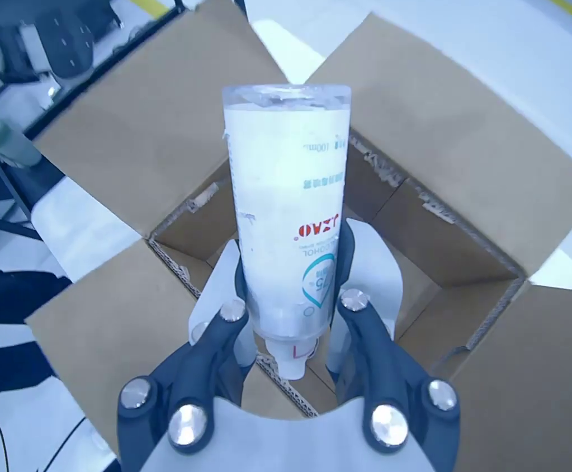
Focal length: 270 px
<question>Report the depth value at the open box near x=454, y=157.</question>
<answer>I'd say 0.249 meters.</answer>
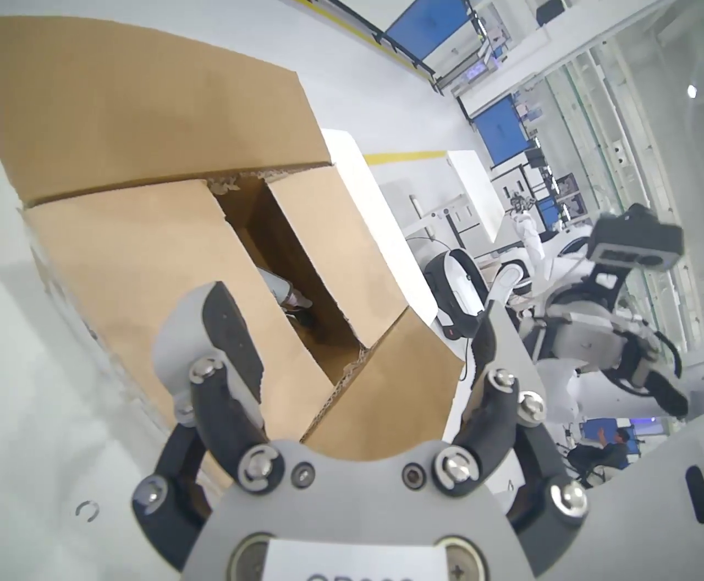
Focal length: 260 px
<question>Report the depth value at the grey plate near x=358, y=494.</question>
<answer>I'd say 0.055 meters.</answer>
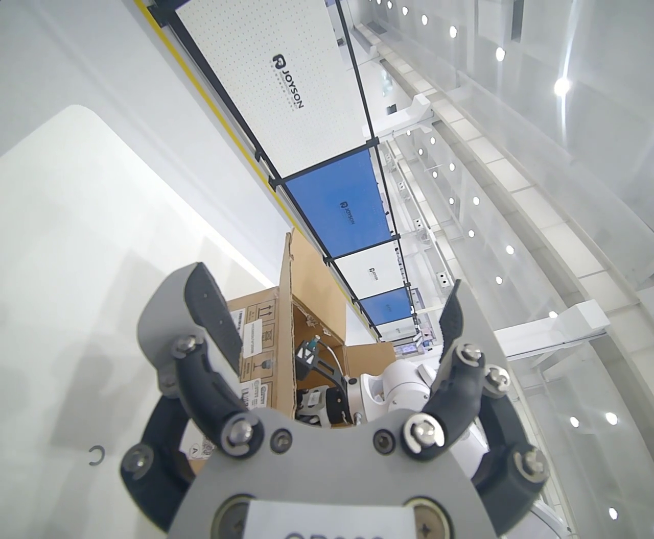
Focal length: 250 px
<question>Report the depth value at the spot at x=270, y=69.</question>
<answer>I'd say 1.820 meters.</answer>
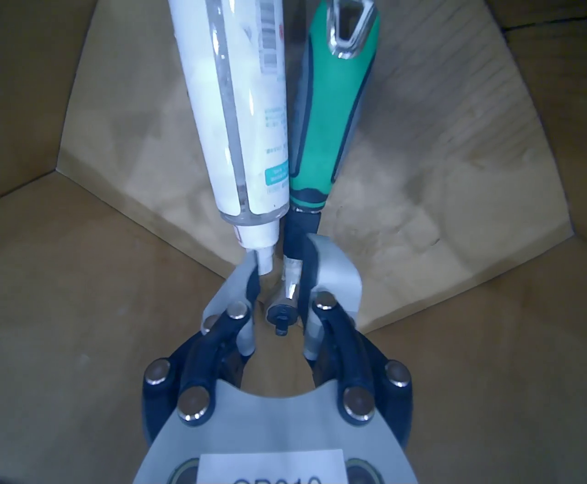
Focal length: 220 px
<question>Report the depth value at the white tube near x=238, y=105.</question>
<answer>I'd say 0.076 meters.</answer>
